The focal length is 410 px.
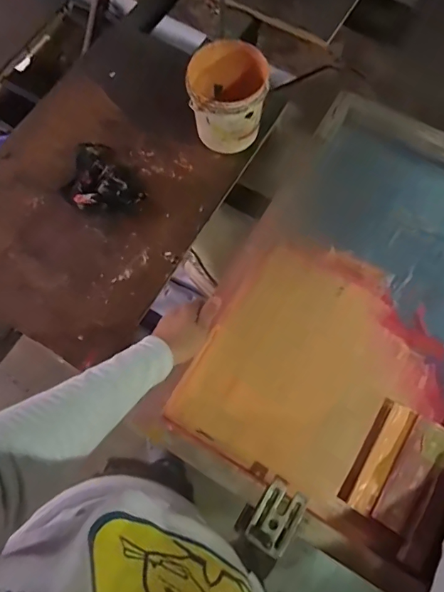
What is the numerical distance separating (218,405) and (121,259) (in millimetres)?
281

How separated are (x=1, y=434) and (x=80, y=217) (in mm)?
420

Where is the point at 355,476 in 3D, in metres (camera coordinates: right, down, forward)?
(0.181, 0.244, 0.561)

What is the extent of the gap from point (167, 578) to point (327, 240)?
51.4 cm

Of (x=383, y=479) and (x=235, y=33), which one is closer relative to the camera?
(x=383, y=479)

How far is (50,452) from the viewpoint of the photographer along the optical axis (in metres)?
0.409

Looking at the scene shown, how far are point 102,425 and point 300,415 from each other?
10.78 inches

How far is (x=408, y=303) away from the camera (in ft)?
2.134

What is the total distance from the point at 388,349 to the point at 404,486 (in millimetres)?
186

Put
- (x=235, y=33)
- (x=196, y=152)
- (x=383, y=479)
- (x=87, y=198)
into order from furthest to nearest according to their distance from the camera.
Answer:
(x=235, y=33), (x=196, y=152), (x=87, y=198), (x=383, y=479)

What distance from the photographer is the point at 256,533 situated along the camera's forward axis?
1.688ft

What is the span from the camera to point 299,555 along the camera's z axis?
1.377 meters

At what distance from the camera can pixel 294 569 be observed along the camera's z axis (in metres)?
1.360

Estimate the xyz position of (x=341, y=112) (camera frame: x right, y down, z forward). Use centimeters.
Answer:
(20.8, -31.9, 72.0)

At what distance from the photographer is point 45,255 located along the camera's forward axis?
69.0 cm

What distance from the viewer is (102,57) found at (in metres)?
0.833

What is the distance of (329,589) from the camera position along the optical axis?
1.239 metres

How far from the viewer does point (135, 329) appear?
0.655 metres

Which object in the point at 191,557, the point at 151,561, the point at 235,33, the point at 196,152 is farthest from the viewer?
the point at 235,33

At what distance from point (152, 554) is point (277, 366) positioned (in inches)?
12.61

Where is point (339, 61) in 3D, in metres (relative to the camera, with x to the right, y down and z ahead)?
(0.570, -1.143, 2.020)

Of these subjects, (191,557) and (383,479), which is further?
(383,479)
